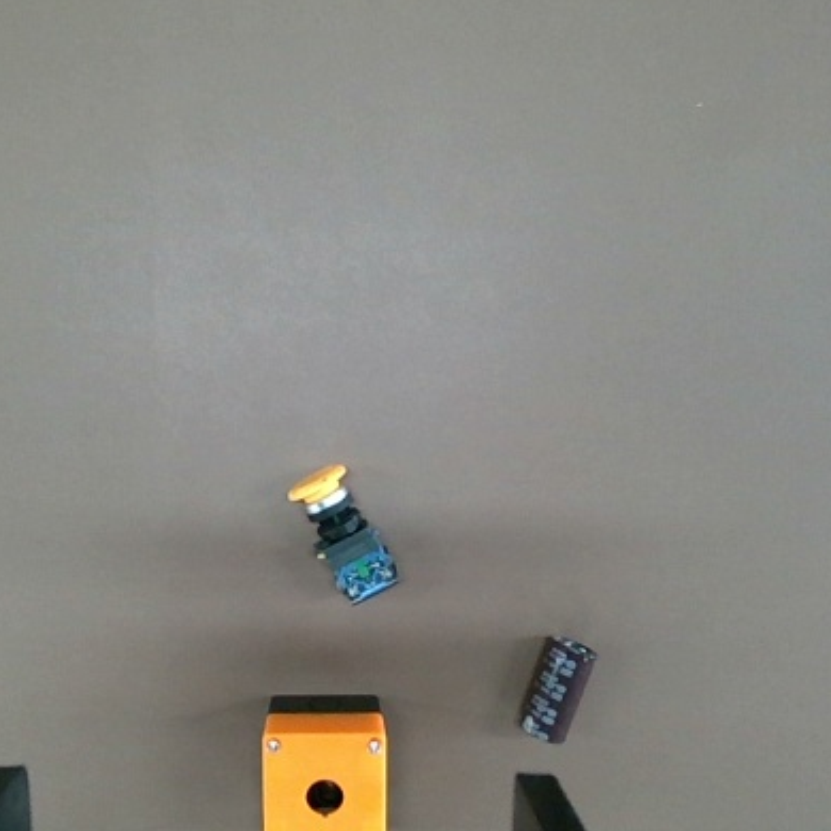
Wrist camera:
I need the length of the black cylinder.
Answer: Measured along its longest side, the black cylinder is about 66mm.
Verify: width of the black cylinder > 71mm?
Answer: no
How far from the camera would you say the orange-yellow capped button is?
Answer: The orange-yellow capped button is at a depth of 498mm.
